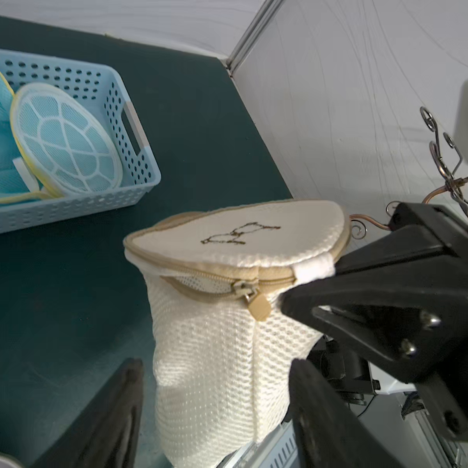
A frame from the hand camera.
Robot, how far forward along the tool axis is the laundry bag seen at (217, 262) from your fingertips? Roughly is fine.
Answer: 5cm
